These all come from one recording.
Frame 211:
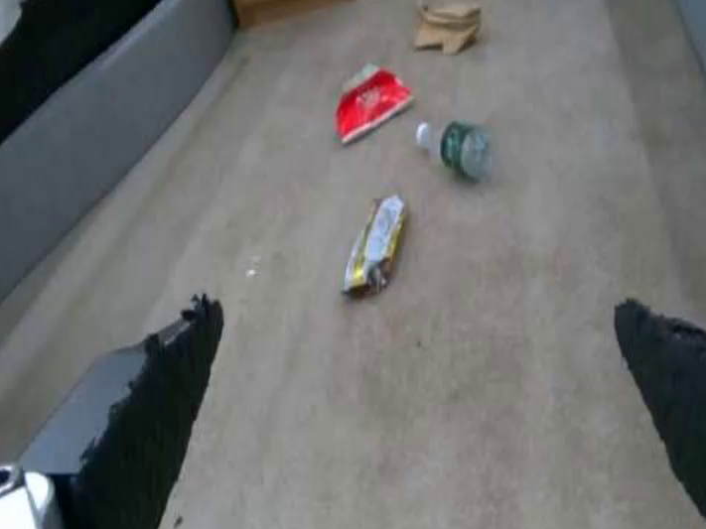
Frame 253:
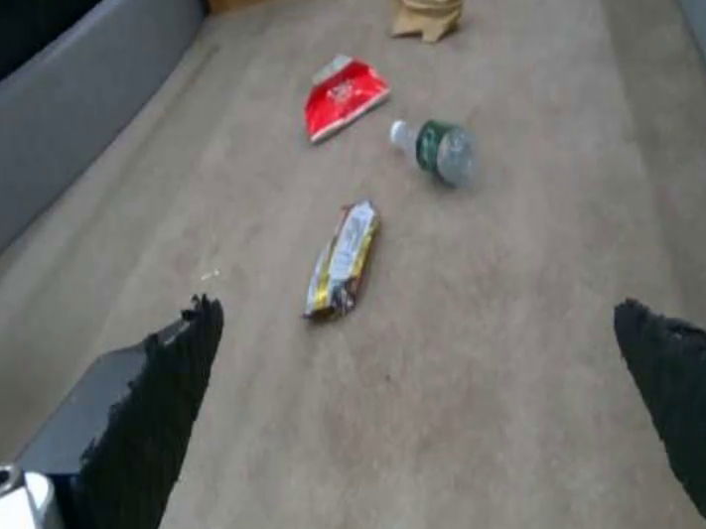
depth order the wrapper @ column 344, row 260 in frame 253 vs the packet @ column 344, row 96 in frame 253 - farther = packet
